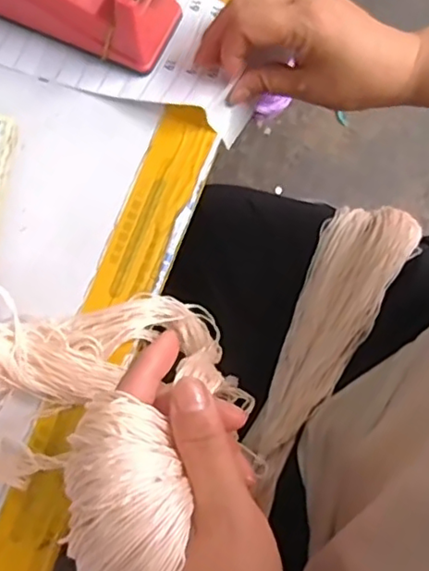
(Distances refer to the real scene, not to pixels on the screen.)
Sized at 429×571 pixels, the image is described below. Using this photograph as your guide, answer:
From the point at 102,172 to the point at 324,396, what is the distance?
239 millimetres

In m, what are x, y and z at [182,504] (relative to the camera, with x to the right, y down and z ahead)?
(-0.013, 0.086, 0.240)

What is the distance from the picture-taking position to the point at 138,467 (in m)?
0.241

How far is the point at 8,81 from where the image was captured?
0.435 meters

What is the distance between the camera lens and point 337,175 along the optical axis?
1106 mm

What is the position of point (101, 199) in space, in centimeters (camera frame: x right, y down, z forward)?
(-8.0, -6.1, 41.7)

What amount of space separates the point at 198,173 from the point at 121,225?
0.064 metres

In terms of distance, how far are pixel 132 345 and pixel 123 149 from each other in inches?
5.48

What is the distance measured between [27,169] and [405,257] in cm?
30.6

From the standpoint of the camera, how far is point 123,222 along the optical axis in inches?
16.05

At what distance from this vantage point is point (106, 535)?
0.235 m

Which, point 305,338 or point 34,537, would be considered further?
point 305,338

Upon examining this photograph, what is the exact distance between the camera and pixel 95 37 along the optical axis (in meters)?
0.410

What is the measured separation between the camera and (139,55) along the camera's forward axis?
412mm

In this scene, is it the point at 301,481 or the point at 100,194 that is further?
the point at 301,481

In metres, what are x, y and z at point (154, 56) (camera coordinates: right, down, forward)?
(-0.043, -0.163, 0.419)

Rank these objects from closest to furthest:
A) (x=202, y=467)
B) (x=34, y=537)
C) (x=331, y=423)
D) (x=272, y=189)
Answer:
(x=202, y=467), (x=34, y=537), (x=331, y=423), (x=272, y=189)

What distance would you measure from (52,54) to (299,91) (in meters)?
0.186

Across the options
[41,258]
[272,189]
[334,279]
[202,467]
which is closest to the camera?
[202,467]

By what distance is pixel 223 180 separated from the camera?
1.134 meters

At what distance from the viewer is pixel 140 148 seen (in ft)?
1.378

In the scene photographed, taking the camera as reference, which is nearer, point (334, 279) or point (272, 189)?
point (334, 279)

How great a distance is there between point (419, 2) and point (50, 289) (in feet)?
3.768
